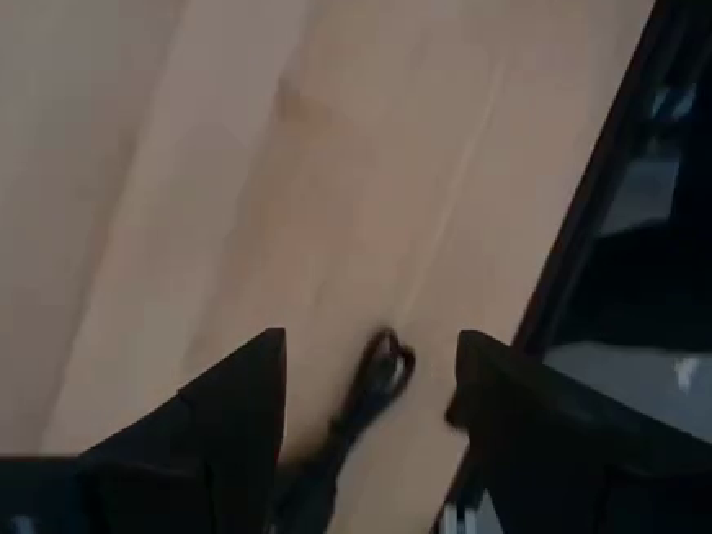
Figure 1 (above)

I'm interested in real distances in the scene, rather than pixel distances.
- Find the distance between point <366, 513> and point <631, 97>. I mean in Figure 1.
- Approximately 0.250 meters
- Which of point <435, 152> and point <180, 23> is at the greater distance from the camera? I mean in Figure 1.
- Point <435, 152>
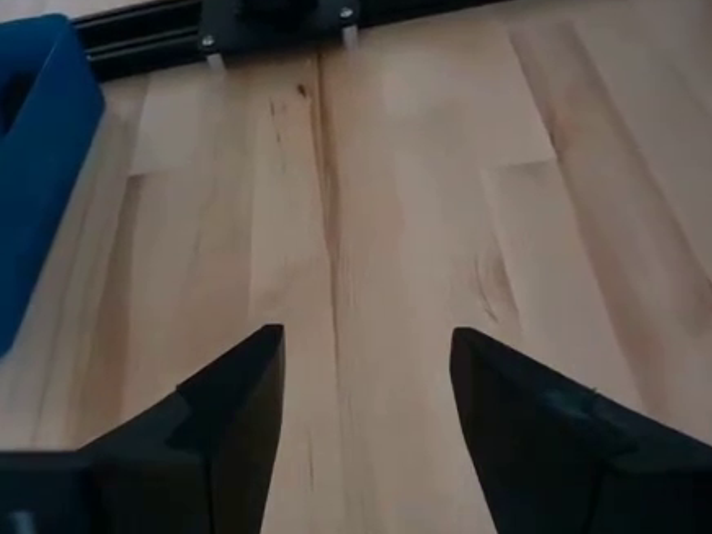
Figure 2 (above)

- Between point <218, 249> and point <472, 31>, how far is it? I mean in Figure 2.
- Approximately 0.249 meters
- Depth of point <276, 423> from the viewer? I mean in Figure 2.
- Approximately 0.095 meters
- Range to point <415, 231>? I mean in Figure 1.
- Approximately 0.255 meters
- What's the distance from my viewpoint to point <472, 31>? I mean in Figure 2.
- Approximately 0.395 meters
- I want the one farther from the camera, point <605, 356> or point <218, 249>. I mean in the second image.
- Point <218, 249>
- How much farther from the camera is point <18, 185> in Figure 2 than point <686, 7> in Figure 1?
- 0.062 meters
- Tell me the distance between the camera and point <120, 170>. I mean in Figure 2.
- Approximately 0.368 meters
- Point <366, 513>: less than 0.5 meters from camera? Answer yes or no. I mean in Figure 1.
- Yes
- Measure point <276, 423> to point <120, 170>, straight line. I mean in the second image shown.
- Approximately 0.328 meters
